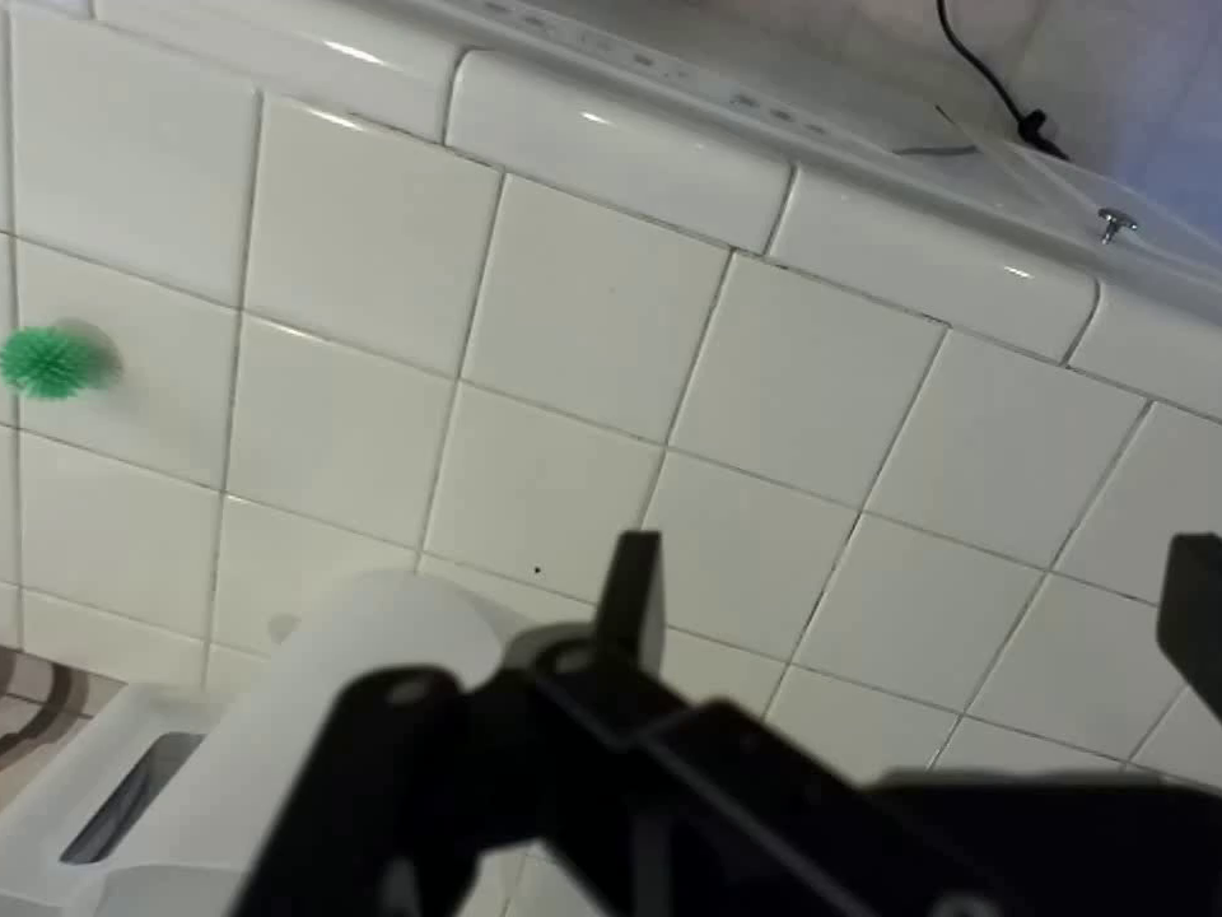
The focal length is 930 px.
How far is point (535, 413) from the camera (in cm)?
48.8
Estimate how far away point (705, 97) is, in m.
0.448
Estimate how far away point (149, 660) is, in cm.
57.9
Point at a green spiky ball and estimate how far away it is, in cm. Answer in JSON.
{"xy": [52, 361], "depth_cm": 46.1}
